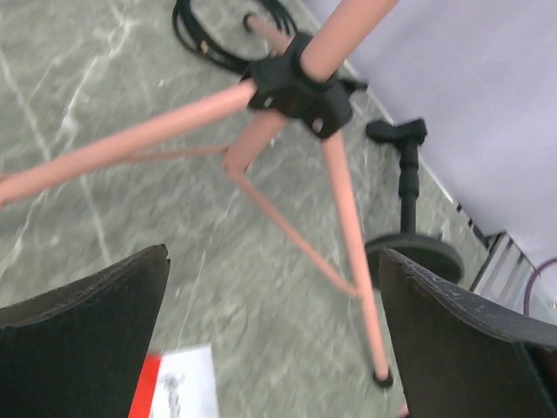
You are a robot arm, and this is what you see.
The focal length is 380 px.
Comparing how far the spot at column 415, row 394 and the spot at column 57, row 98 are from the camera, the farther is the spot at column 57, row 98.
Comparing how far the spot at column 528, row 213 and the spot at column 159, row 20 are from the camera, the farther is the spot at column 528, row 213.
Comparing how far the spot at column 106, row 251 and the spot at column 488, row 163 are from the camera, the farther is the spot at column 488, row 163.
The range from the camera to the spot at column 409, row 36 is 520 mm.
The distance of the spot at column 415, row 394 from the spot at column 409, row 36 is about 528 mm.
